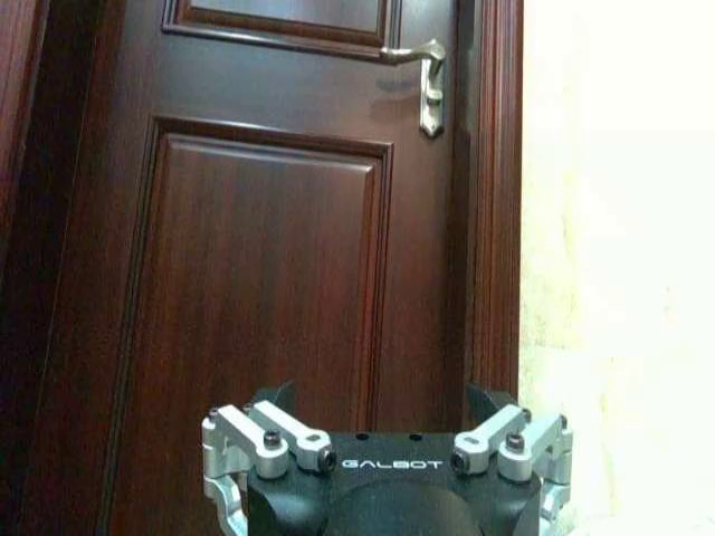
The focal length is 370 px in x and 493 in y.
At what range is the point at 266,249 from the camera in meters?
0.66

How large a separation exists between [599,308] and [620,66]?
12.67 inches

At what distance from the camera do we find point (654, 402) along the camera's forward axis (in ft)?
1.82

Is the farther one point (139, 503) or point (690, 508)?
point (139, 503)

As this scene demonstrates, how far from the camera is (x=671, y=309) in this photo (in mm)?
575

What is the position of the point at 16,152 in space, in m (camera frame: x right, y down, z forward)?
(-0.521, -0.133, 0.544)

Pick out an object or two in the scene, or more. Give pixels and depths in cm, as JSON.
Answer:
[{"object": "door", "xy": [267, 280], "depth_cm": 65.2}]

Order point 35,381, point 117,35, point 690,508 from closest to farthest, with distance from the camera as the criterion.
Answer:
point 690,508
point 35,381
point 117,35

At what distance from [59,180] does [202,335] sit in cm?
30.7

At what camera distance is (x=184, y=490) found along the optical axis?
1.999 ft

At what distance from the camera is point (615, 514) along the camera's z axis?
529 mm

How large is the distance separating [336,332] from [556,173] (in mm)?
419

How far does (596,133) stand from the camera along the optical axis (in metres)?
0.61

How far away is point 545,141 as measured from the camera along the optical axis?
0.60 metres

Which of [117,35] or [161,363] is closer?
[161,363]

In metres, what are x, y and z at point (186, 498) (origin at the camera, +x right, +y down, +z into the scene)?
(-0.299, 0.287, 0.608)

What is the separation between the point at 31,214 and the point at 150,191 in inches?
6.55

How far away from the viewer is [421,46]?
68.0cm
